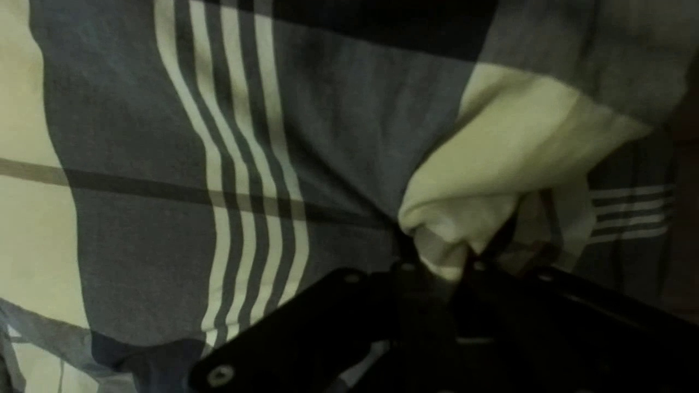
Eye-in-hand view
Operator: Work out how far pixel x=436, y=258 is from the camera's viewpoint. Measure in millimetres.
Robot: 127 millimetres.
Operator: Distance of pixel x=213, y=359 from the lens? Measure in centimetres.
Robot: 8.8 centimetres.
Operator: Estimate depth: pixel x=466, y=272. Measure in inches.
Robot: 4.9 inches.
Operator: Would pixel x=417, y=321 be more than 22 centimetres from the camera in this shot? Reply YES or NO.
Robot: NO.
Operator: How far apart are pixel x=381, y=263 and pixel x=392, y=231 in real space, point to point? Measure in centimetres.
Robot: 1.4 centimetres.
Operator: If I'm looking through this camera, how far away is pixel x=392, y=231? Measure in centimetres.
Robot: 15.6 centimetres.
